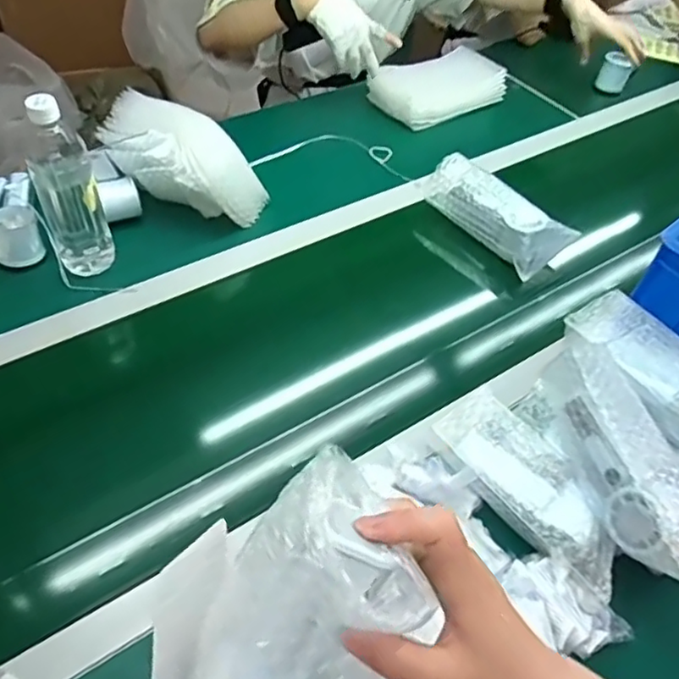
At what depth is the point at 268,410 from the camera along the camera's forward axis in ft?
3.583

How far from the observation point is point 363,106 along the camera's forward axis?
110.0 centimetres

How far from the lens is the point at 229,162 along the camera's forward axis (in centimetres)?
78.4

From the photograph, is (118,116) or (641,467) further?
(118,116)

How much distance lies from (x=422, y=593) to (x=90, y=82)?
6.178 ft

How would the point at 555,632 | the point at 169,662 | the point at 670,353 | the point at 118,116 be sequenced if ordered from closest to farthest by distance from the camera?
the point at 169,662, the point at 555,632, the point at 670,353, the point at 118,116

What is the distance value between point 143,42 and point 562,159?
113.9cm

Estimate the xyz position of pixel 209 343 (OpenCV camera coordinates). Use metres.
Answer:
(-0.213, 0.006, 1.012)

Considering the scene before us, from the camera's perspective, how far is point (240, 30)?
1.026 m

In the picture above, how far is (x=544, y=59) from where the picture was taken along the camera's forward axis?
51.27 inches

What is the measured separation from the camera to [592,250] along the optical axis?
1.614 metres

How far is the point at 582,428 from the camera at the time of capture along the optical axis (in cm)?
57.3

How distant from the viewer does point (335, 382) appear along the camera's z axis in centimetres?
108.5

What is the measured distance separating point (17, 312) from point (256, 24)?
61.6cm

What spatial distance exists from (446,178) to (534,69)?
628 mm

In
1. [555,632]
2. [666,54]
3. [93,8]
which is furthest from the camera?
[93,8]

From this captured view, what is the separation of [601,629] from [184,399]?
0.708m

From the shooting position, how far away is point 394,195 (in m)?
0.940

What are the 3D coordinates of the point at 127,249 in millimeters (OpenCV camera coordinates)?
(-283, -120, 823)

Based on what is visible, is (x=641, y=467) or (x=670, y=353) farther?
(x=670, y=353)

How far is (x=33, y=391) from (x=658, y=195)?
1.427m

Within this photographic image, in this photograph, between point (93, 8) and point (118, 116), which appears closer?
point (118, 116)

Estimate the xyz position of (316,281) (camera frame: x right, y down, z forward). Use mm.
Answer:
(-38, -96, 1021)
